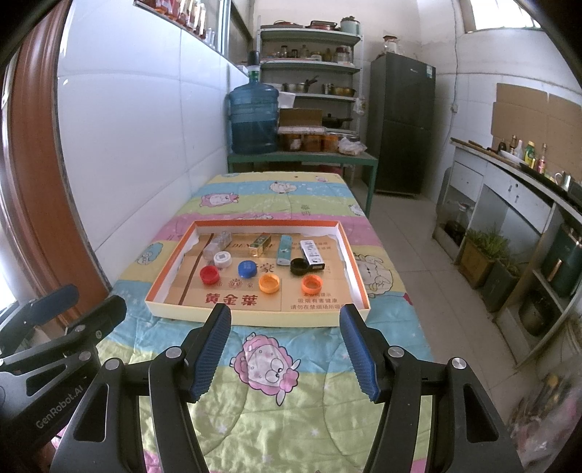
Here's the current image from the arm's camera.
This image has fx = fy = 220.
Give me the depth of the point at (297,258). 366 mm
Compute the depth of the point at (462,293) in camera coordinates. 962 mm
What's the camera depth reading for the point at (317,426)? 170 mm
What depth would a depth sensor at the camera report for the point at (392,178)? 2015 mm
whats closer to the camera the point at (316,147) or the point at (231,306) the point at (231,306)
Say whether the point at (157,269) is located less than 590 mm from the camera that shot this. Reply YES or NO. YES
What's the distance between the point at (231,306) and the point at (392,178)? 2207 mm
